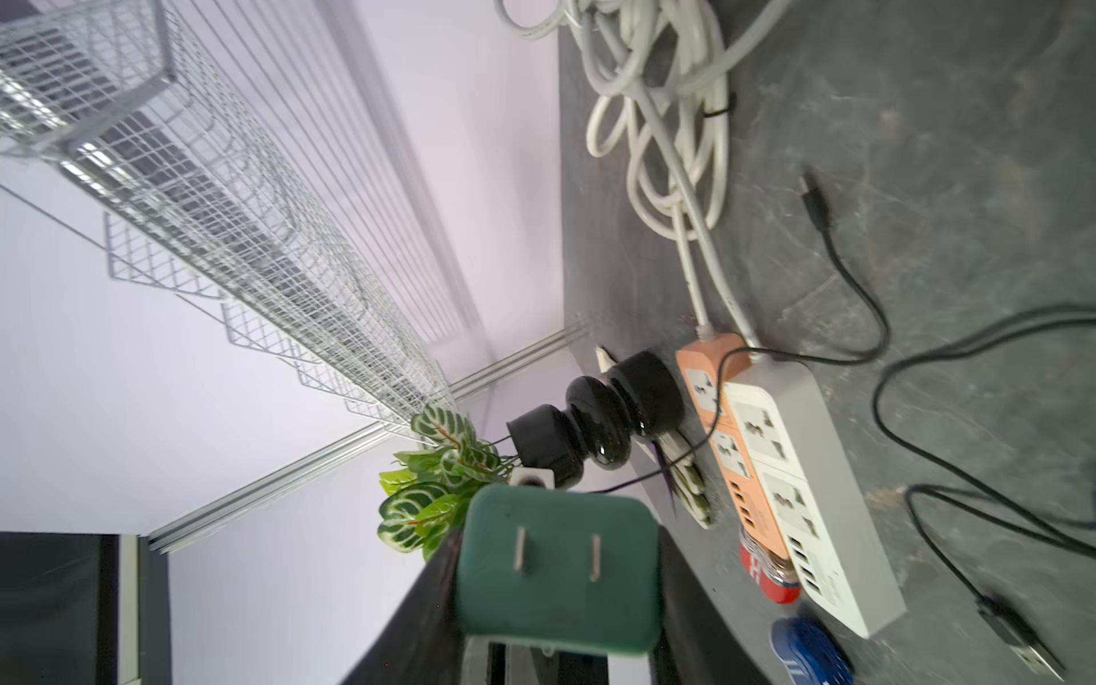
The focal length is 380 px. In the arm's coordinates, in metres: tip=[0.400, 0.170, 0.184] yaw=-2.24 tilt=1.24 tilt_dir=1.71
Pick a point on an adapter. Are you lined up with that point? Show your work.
Adapter: pixel (557, 564)
Where the gripper would land if lowered vertically: (1041, 263)
Error right in the image ≈ 0.000 m
Error up in the image ≈ 0.022 m, after correcting for the viewing angle (in raw pixels, the point is below the landing spot)
Image right, in the arm's axes = (cos(yaw), sin(yaw)) = (cos(-2.24), sin(-2.24)) = (-0.620, -0.784)
Image up, in the arm's axes = (-sin(yaw), cos(yaw)) = (0.784, -0.620)
Move = error right × image right + error up × image up = 0.000 × (-0.620, -0.784) + 0.022 × (0.784, -0.620) = (0.017, -0.014) m
New position = tip + move = (0.400, 0.170) + (0.017, -0.014) = (0.417, 0.156) m
Distance to move = √(0.017² + (-0.014)²) = 0.022 m
Lined up (within 0.02 m)? 0.022 ≥ 0.02, so no
